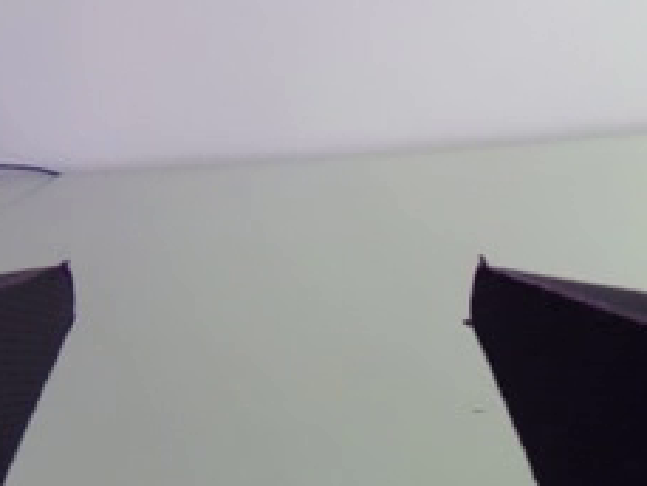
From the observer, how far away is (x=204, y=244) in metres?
0.59

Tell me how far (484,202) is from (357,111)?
225mm

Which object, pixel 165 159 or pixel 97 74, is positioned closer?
pixel 97 74

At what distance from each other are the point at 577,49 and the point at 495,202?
284mm

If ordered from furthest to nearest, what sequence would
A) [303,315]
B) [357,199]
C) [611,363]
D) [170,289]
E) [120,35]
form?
[120,35]
[357,199]
[170,289]
[303,315]
[611,363]

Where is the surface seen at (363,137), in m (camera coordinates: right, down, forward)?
(0.050, -0.132, 0.801)

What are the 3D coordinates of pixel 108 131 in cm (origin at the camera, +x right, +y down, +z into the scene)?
(-27.5, -13.8, 78.2)

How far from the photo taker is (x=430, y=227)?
600mm

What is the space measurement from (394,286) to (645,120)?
539 mm

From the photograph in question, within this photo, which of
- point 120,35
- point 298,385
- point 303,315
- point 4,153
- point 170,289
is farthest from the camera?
point 4,153

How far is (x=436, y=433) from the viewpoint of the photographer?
35.3 centimetres

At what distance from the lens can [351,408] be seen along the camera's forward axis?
0.38 metres

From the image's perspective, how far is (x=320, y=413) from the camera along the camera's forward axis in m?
0.38

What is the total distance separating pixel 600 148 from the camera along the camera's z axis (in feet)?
2.50

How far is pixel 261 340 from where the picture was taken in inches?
17.70

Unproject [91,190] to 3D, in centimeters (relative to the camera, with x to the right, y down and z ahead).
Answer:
(-27.6, -5.7, 73.2)

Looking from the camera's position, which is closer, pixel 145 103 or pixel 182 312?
pixel 182 312

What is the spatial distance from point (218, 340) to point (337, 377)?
9.3cm

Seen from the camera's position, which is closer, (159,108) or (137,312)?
(137,312)

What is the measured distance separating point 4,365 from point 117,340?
0.39m

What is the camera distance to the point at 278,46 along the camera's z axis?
0.74m

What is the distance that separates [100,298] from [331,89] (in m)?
0.41

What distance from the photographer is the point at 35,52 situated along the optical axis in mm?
731
